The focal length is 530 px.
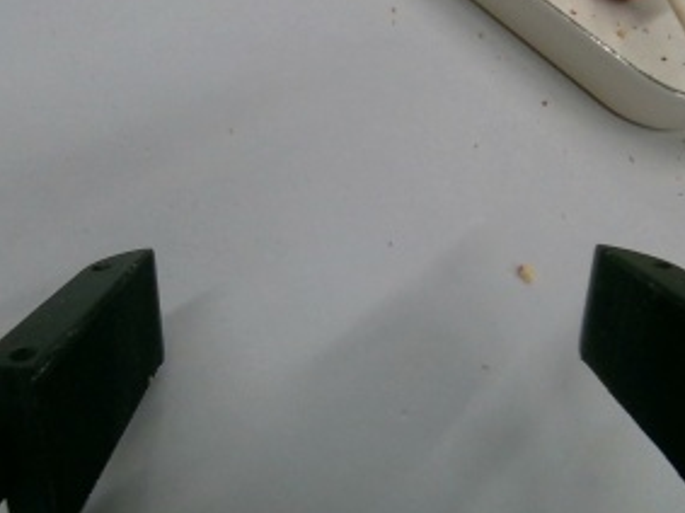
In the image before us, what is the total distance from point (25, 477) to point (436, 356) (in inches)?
3.21

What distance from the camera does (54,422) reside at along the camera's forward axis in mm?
61

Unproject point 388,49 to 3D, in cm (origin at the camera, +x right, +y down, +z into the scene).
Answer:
(1.4, -6.5, 16.5)

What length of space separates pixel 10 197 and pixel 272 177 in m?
0.06

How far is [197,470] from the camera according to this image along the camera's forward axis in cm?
9.7

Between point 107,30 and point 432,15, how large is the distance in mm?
104

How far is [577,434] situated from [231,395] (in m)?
0.07

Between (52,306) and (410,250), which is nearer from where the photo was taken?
(52,306)

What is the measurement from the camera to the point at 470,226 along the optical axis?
0.14 meters

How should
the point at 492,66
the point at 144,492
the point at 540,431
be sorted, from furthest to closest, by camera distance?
the point at 492,66 > the point at 540,431 > the point at 144,492

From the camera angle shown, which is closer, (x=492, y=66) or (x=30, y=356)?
(x=30, y=356)

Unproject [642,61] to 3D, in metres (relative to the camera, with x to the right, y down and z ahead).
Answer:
(0.103, -0.067, 0.183)

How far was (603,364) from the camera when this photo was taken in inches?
3.64

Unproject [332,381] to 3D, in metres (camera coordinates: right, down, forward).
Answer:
(-0.002, 0.026, 0.110)

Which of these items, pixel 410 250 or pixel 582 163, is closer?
pixel 410 250

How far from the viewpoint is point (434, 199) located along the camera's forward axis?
139mm

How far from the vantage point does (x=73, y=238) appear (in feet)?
0.37

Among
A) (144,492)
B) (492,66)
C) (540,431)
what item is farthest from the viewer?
(492,66)

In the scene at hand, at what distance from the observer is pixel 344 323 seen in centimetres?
11.7

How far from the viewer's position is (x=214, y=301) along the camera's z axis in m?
0.11

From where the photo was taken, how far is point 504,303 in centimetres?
12.7

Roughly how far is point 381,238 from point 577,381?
5.5 centimetres

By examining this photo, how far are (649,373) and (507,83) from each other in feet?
0.37
